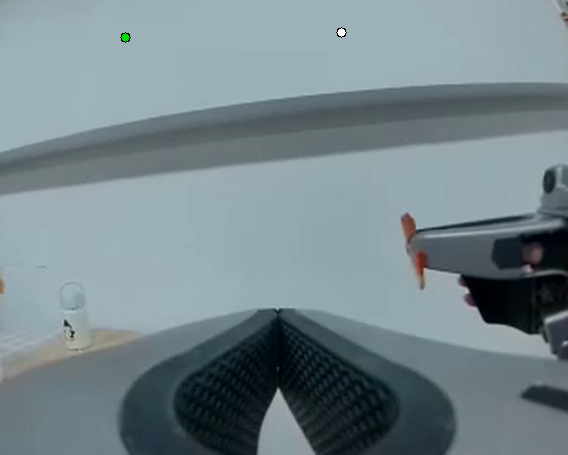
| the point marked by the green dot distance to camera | 78.3 cm. |
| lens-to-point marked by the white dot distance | 74.6 cm. |
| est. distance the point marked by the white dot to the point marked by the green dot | 80.2 cm. |
